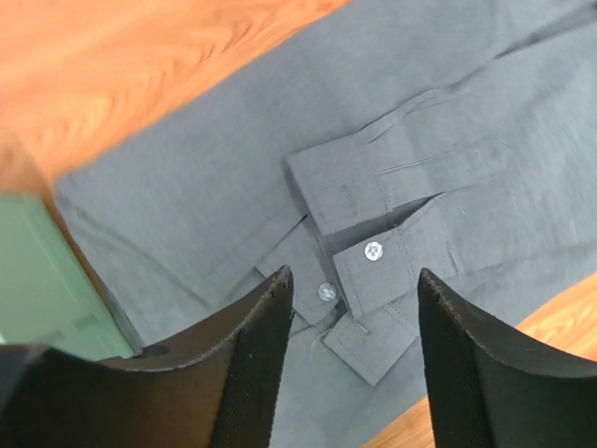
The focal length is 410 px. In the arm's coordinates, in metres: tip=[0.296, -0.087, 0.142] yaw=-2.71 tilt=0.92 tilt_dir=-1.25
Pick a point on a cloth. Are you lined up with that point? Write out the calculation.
Cloth: at (495, 131)
Spot straight below the gripper: (328, 261)
Error right in the picture ≈ 0.121 m
Error up in the picture ≈ 0.096 m
Picture right, in the arm's axes = (cos(yaw), sin(yaw)) = (cos(-2.71), sin(-2.71)) = (-0.908, -0.418)
Picture up, in the arm's axes = (-sin(yaw), cos(yaw)) = (0.418, -0.908)
Move = error right × picture right + error up × picture up = 0.121 × (-0.908, -0.418) + 0.096 × (0.418, -0.908) = (-0.070, -0.138) m
Goal = tip + move = (0.296, -0.087) + (-0.070, -0.138) = (0.226, -0.225) m
Distance to move = √((-0.070)² + (-0.138)²) = 0.155 m
Lined up (within 0.02 m)? 0.155 ≥ 0.02, so no
